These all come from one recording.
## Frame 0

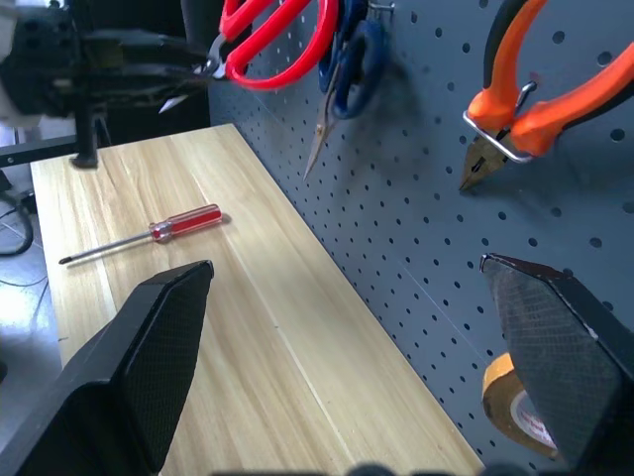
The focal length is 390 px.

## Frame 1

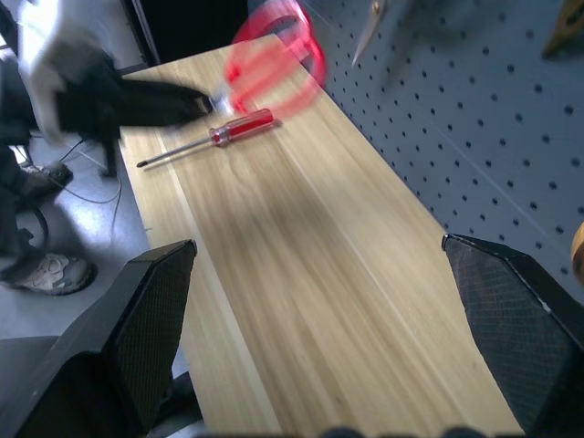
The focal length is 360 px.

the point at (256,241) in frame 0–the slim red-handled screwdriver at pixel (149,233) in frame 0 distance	5.0in
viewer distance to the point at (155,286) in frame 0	3.1in
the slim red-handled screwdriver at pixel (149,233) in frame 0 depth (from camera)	18.1in
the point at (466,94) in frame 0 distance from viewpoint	9.0in
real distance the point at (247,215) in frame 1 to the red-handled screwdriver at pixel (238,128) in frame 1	5.2in
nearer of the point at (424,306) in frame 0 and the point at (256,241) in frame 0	The point at (424,306) in frame 0
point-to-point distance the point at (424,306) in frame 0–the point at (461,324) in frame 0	1.6in
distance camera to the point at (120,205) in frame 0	19.6in
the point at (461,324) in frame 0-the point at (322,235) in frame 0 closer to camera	The point at (461,324) in frame 0
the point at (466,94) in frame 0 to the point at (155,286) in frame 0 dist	8.5in
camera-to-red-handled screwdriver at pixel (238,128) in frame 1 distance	18.4in
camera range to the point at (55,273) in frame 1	43.4in
